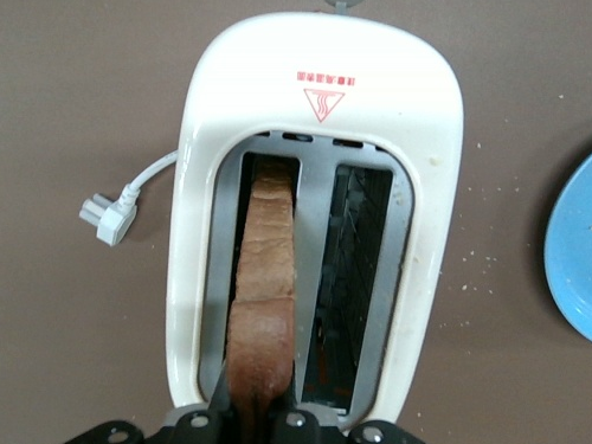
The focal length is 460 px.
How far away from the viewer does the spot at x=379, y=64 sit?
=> 7.4 inches
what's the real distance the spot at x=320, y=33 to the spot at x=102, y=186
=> 9.8 inches
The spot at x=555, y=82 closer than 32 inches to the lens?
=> Yes
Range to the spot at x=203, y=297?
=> 8.5 inches
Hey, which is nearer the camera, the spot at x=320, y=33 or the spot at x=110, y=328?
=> The spot at x=320, y=33
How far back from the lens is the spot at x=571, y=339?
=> 15.6 inches
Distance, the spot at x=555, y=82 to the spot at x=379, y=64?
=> 8.8 inches
